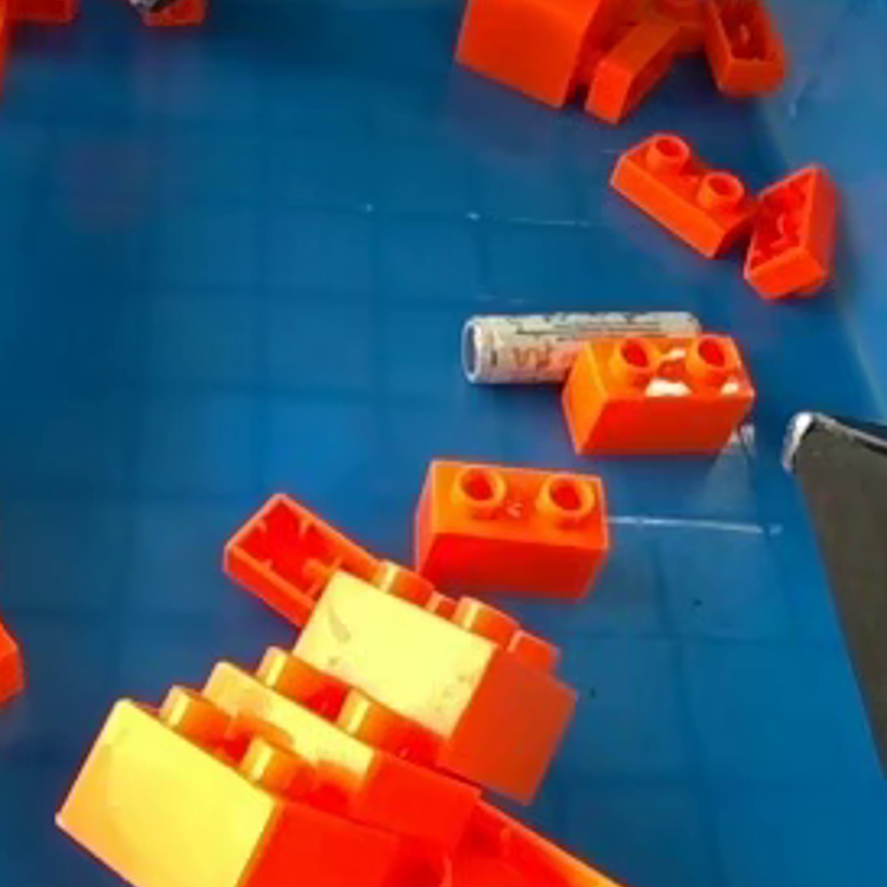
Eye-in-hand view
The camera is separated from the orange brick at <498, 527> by 9 in.
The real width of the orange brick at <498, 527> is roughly 1 in.
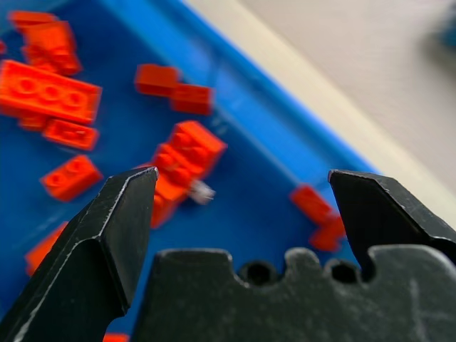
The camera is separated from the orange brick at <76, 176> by 7 in.
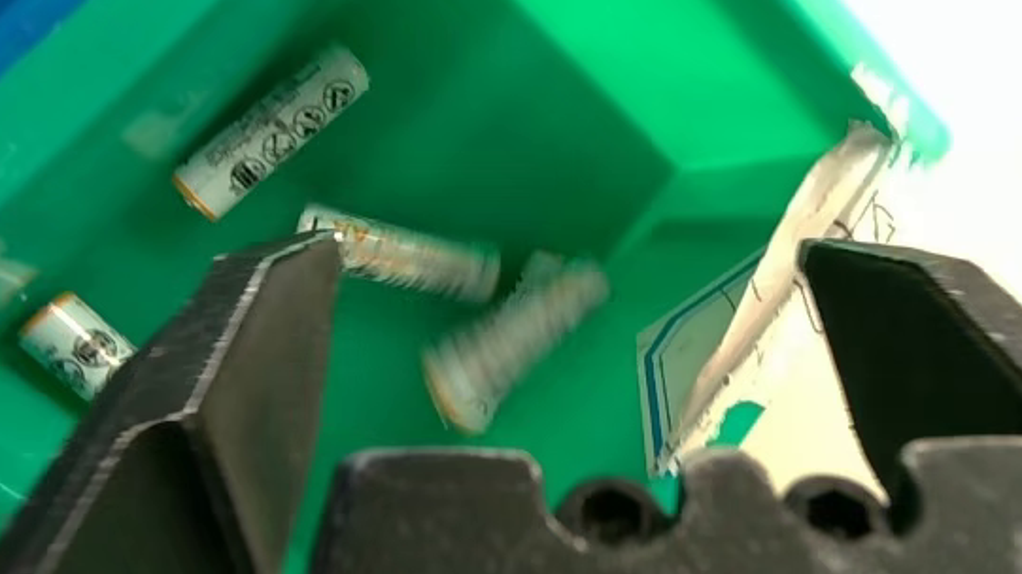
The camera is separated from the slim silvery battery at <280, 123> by 8 in.
